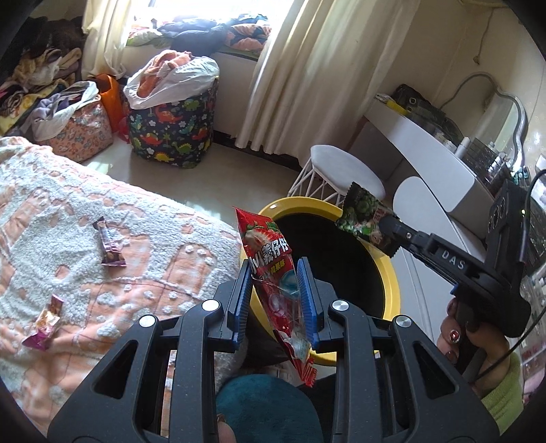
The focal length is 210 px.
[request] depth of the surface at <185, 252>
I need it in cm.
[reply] about 24.5 centimeters
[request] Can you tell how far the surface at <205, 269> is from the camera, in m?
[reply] about 0.244 meters
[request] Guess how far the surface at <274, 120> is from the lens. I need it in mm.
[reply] about 1123 millimeters
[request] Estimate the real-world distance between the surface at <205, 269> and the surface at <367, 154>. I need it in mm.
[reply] about 1328 millimeters
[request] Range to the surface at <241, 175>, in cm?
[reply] about 123.8 centimeters
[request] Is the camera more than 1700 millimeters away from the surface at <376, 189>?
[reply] nope
